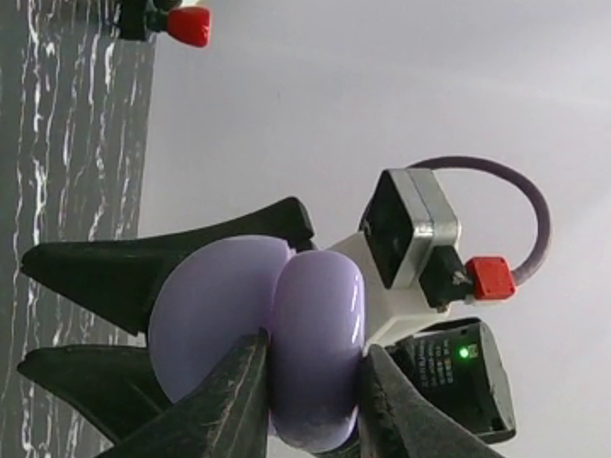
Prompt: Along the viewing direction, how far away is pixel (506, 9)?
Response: Approx. 86.3 cm.

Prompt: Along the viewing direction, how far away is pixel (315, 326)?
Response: Approx. 13.4 cm.

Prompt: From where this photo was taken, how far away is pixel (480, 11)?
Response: Approx. 86.2 cm.

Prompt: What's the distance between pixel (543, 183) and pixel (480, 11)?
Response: Approx. 23.6 cm.

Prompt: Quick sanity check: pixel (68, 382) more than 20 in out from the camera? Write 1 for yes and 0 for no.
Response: 0

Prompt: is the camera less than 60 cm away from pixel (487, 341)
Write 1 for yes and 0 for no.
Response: 1

